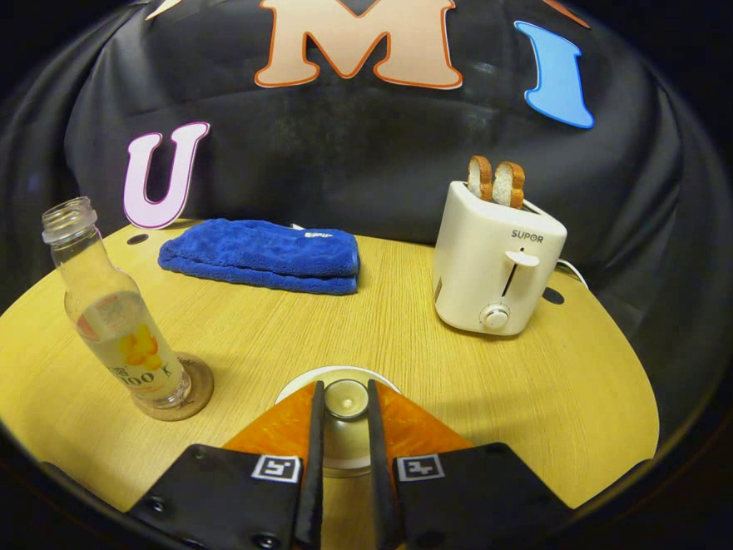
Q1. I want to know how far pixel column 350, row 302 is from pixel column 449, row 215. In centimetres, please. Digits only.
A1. 19.8

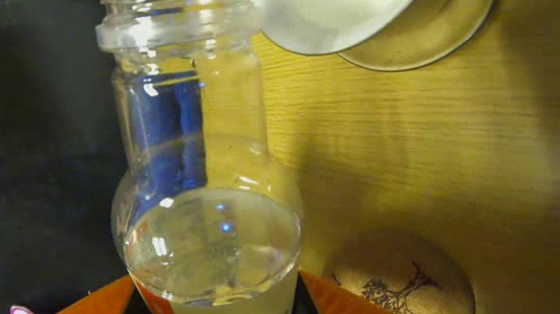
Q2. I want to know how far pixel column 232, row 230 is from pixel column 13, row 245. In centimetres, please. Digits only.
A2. 45.2

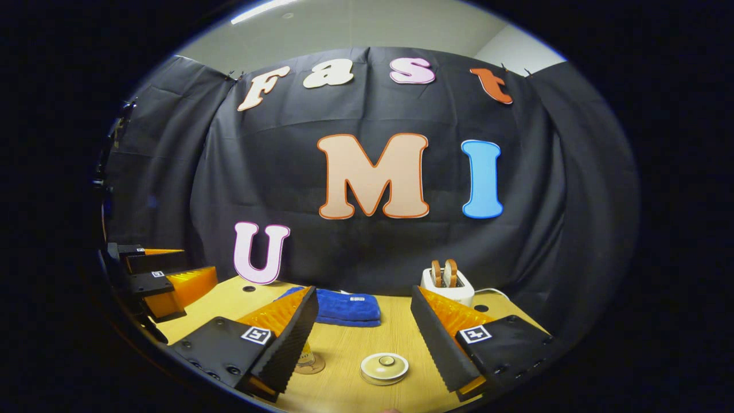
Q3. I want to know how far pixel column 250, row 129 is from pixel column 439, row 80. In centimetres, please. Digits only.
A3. 90.4

